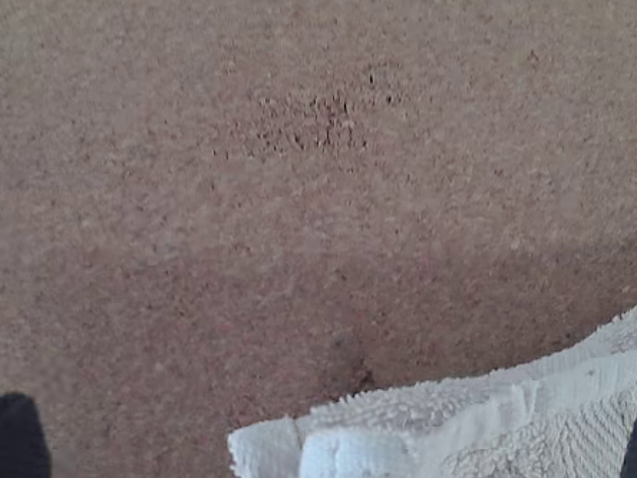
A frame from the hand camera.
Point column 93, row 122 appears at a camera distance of 19.5 centimeters.
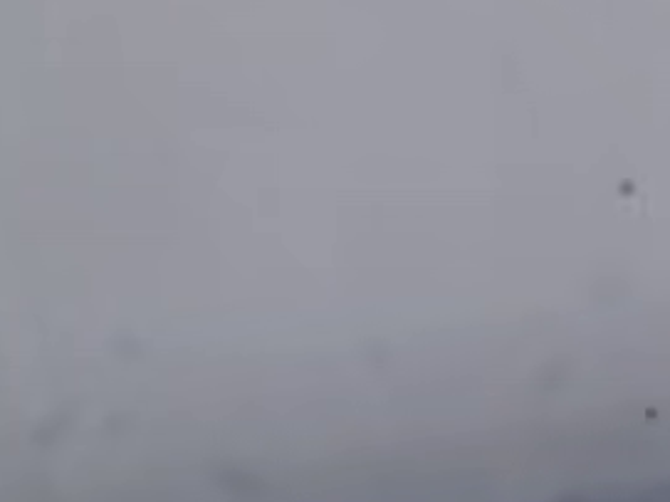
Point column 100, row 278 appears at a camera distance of 56.9 centimeters.
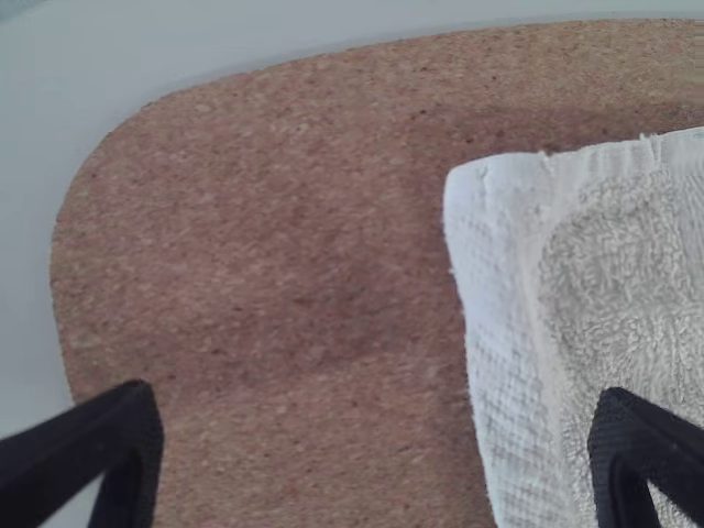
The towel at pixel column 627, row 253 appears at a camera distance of 13.1 centimeters.
